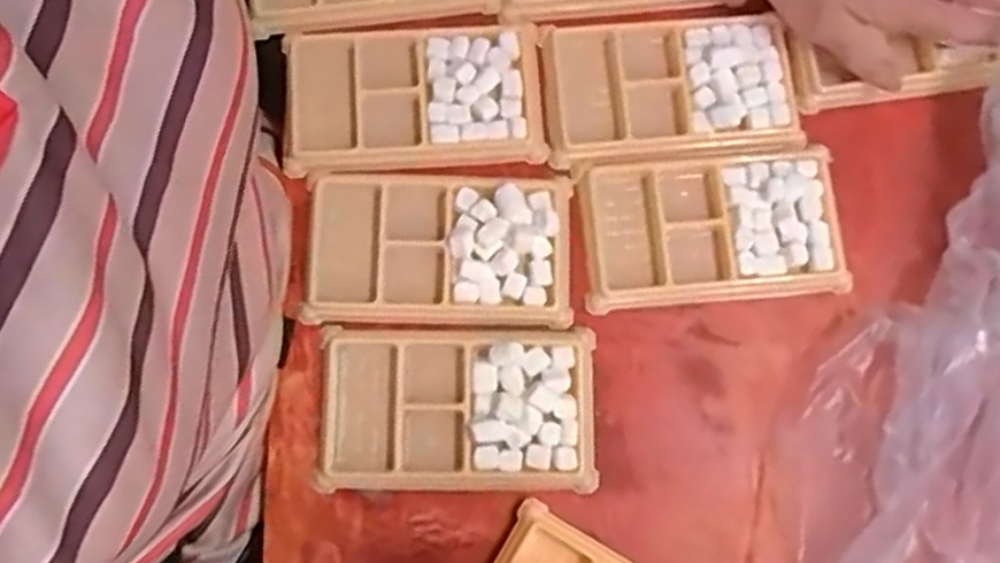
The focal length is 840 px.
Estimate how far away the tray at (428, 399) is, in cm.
42.0
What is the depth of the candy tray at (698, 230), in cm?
44.3
